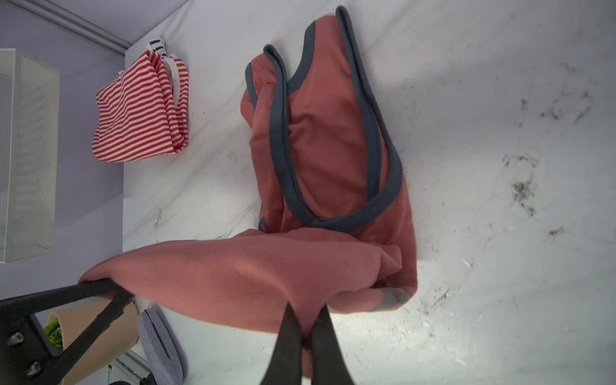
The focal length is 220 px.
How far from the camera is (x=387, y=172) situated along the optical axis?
8.88 inches

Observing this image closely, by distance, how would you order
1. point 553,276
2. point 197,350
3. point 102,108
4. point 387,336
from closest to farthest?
1. point 553,276
2. point 387,336
3. point 197,350
4. point 102,108

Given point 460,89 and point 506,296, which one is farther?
point 460,89

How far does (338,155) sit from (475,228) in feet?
0.493

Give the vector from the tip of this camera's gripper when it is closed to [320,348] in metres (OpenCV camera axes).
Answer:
(0.006, -0.004, -0.029)

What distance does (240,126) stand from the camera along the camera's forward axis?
351mm

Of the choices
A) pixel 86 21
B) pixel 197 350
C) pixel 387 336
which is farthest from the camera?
pixel 86 21

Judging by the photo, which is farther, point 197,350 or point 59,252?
point 59,252

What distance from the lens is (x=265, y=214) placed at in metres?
0.299

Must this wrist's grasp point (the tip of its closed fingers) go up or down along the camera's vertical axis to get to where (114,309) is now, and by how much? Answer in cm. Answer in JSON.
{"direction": "down", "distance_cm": 3.9}

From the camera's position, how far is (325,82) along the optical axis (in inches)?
10.74

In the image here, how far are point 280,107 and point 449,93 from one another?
0.628ft

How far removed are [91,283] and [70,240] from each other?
0.512 meters

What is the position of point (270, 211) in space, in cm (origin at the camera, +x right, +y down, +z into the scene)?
(-4.8, 3.2, 29.5)

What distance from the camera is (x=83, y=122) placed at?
52.8cm

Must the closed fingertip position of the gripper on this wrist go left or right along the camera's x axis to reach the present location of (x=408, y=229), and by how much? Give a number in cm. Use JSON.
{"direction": "right", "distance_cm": 10.5}

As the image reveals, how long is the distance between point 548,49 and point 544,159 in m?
0.084

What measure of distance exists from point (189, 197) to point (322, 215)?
28.5cm

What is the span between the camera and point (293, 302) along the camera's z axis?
81 millimetres

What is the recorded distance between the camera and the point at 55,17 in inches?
19.00

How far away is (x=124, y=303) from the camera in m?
0.173

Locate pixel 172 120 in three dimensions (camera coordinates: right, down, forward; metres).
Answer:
(-0.246, -0.115, 0.401)

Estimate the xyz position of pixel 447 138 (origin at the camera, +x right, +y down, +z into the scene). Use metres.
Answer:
(0.137, -0.044, 0.209)

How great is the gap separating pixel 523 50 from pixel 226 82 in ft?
1.237

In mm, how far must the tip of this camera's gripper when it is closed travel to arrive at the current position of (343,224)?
152

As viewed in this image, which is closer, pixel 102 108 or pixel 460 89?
pixel 460 89

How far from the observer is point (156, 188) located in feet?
1.555
